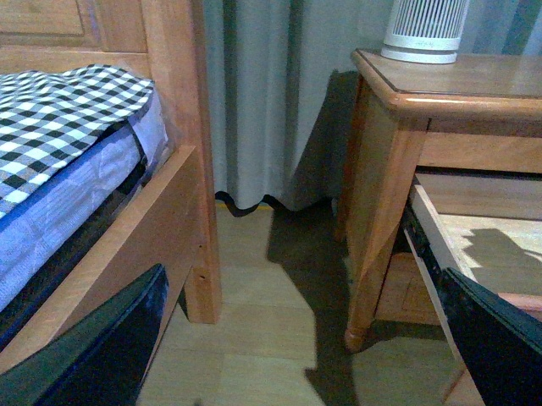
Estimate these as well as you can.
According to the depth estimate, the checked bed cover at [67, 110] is 31.1cm from the camera.
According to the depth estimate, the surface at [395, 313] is 57.0cm from the camera.
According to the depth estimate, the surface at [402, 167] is 42.9cm from the camera.
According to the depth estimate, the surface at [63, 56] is 44.1cm from the camera.
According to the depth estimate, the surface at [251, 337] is 66.9cm from the camera.
